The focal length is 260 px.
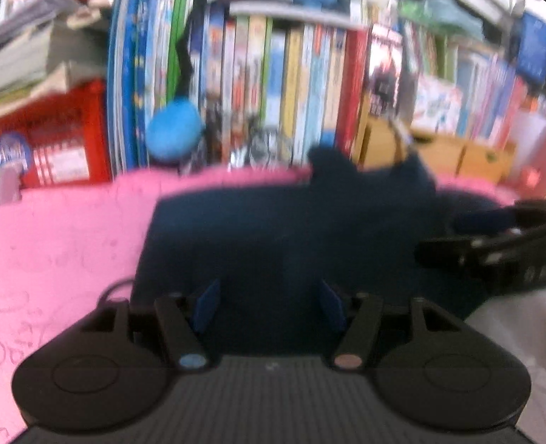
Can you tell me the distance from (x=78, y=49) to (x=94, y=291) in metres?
0.289

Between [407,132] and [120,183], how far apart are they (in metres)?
0.427

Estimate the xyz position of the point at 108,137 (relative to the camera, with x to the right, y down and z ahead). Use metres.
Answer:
(-0.216, -0.110, 0.289)

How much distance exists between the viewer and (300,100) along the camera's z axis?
376mm

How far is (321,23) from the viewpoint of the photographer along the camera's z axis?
12.00 inches

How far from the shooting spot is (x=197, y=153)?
1.074 feet

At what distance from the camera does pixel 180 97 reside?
293mm

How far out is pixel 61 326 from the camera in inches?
5.02

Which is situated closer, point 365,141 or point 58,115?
point 58,115

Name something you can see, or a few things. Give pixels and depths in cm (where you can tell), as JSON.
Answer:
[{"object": "red box", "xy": [59, 146], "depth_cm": 26.3}, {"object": "dark navy garment", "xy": [271, 234]}]

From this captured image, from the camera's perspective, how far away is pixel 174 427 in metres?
0.037

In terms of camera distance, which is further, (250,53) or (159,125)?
(250,53)

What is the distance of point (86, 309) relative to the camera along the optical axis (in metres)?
0.145

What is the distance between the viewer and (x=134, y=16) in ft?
0.720

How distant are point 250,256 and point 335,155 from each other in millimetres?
182

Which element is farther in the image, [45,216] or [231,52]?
[231,52]

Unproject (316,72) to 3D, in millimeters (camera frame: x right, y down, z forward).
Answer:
(66, -226, 352)

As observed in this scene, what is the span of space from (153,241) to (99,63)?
25.8cm
